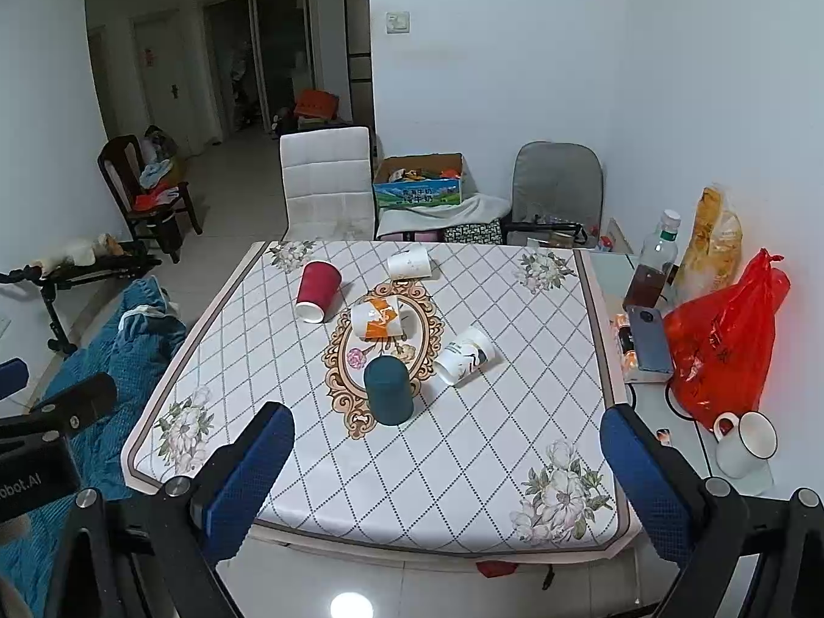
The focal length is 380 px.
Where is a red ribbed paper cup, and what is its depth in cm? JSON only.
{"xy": [321, 279], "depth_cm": 80.7}
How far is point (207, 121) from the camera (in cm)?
390.9
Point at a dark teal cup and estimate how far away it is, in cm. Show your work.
Pixel: (385, 375)
Endpoints: (367, 394), (410, 387)
Span in pixels = sqrt((410 - 367)^2 + (394 - 387)^2) = 44 px
True span ≈ 7.0 cm
Depth = focal length * true span / span in pixels = 380 * 7.0 / 44 = 60.5 cm
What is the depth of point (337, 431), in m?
0.61
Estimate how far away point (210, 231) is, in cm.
267.6
